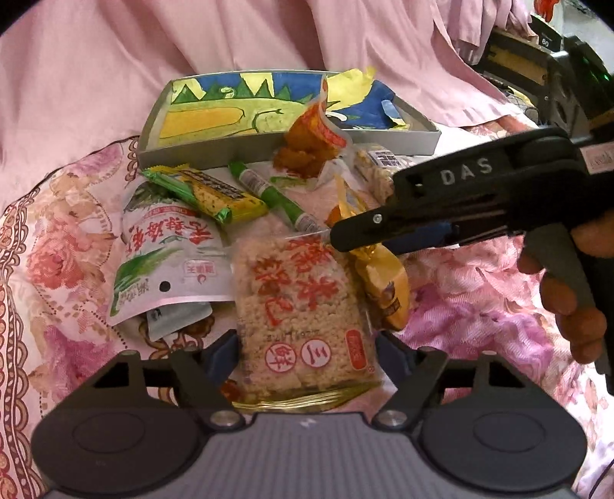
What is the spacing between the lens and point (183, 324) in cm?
15.5

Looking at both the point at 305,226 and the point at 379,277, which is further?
the point at 305,226

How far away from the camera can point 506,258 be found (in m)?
0.23

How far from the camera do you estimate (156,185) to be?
0.699 ft

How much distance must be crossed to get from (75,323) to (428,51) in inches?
28.30

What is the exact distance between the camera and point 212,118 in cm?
33.5

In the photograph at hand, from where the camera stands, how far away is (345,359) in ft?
0.44

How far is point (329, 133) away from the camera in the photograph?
198 mm

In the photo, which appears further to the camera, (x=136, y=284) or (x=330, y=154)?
(x=330, y=154)

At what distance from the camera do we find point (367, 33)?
0.40 m

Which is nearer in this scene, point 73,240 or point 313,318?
point 313,318

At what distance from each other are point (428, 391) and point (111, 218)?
0.865ft

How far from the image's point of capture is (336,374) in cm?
13.0

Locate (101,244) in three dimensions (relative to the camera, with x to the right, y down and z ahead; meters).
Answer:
(-0.169, -0.018, 0.188)

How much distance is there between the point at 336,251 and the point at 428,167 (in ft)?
0.23

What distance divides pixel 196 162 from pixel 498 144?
25.7 centimetres

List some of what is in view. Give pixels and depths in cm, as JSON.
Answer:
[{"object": "white-green pouch", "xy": [165, 253], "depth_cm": 16.6}, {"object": "green stick", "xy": [269, 192], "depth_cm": 23.0}, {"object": "grey tray", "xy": [154, 154], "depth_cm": 23.1}, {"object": "orange pouch", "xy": [311, 142], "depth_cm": 23.3}, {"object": "yellow-green bar", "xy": [215, 192], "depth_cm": 20.4}]

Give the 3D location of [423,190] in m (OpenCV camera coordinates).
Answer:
(0.044, -0.029, 0.100)
